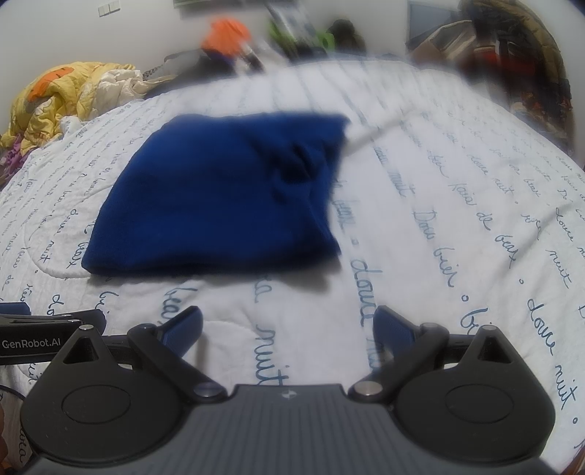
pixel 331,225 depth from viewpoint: 8 inches
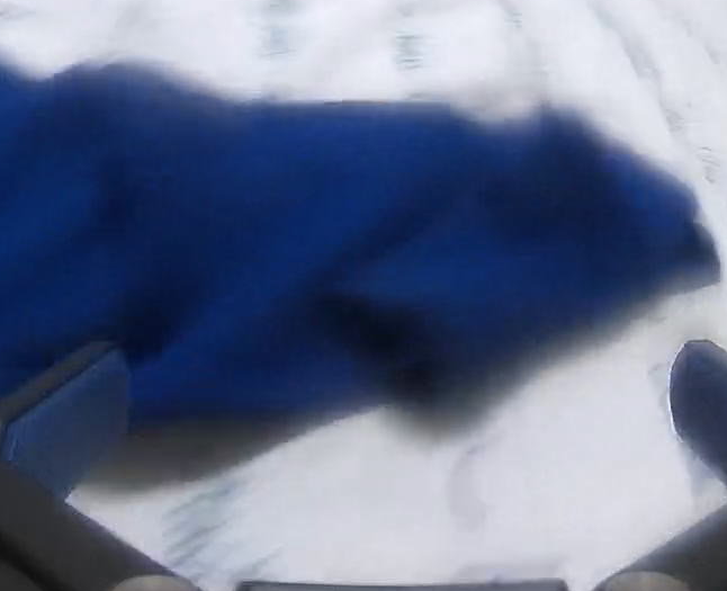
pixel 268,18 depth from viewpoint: 15 inches
